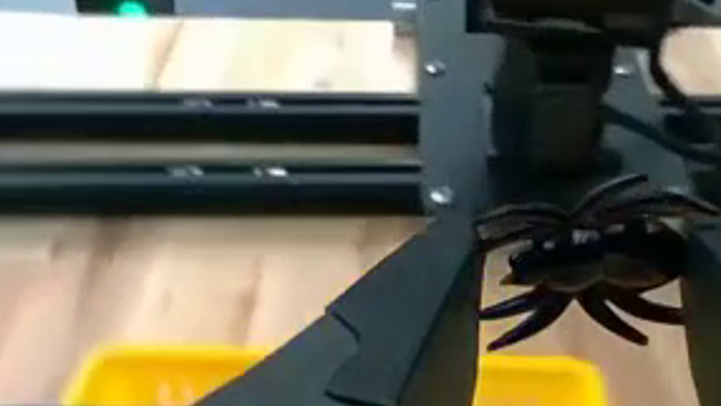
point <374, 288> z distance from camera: 3 inches
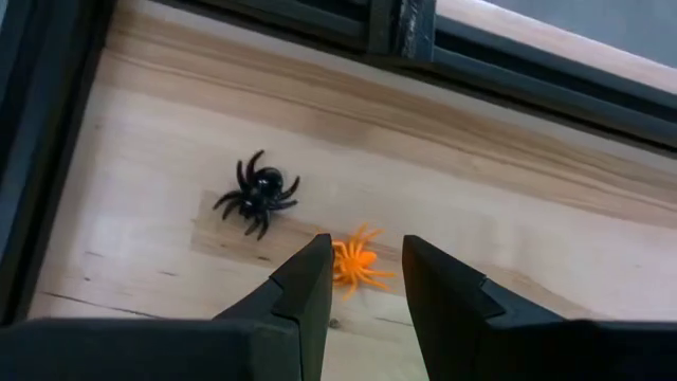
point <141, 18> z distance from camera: 5 inches
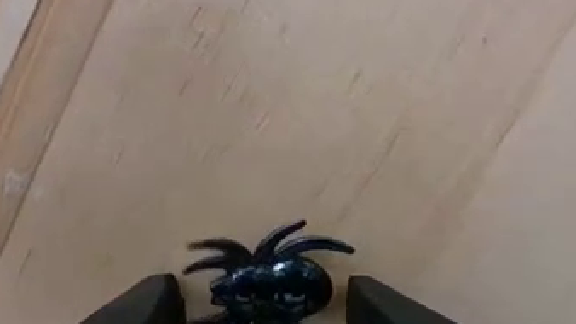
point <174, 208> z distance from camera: 4 inches
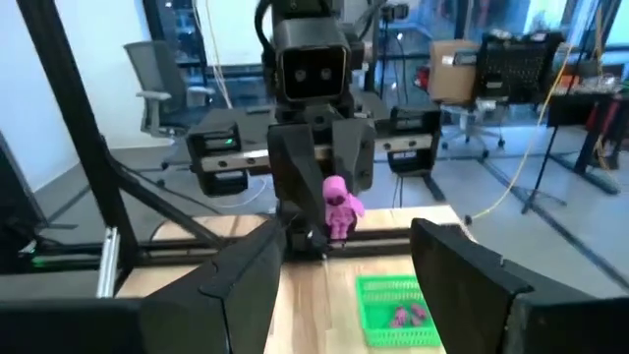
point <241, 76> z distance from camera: 123 inches
